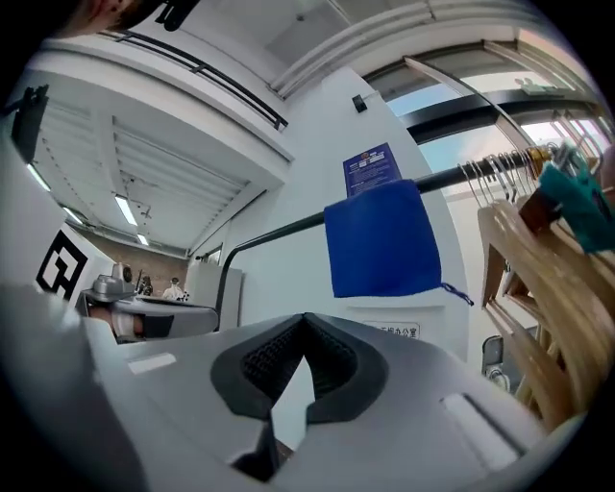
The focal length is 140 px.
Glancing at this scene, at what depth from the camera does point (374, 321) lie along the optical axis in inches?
20.78

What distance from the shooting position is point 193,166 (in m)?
1.236

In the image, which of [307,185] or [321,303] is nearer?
[321,303]

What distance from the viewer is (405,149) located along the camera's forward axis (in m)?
0.578

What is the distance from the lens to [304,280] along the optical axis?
0.820 metres

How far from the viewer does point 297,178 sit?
3.730 feet

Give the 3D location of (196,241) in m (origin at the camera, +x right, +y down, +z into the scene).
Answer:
(-3.092, -0.100, 3.391)

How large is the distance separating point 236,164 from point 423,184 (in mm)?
1315

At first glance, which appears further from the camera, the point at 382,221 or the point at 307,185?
the point at 307,185

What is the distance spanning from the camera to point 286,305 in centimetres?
86.1

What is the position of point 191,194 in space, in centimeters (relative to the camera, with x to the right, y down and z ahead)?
(-168.5, -72.7, 168.1)

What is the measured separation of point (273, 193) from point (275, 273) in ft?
2.559

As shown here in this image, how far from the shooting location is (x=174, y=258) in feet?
12.530

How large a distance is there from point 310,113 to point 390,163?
1.406 m

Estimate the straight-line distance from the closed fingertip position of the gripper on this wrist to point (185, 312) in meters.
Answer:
0.112

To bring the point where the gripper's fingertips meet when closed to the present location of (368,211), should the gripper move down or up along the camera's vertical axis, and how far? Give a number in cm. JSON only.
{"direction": "up", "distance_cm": 10.1}

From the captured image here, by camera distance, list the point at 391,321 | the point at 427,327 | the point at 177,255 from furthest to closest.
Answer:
the point at 177,255
the point at 391,321
the point at 427,327

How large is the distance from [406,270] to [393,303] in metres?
0.432

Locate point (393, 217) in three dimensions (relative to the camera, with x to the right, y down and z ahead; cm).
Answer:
(11.0, -3.6, 17.3)

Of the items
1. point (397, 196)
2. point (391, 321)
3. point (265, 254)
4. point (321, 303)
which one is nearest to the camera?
point (397, 196)

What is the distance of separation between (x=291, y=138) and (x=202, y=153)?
99.2 cm

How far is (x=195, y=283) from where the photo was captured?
0.924 m

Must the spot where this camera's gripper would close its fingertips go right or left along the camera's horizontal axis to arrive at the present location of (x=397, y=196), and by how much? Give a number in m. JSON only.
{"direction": "right", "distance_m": 0.125}

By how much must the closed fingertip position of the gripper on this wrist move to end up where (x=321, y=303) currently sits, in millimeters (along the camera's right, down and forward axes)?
(68, 243, 604)

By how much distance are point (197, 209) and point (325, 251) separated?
243.0cm

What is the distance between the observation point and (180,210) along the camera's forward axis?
2031mm

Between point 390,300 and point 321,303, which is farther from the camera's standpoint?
point 321,303
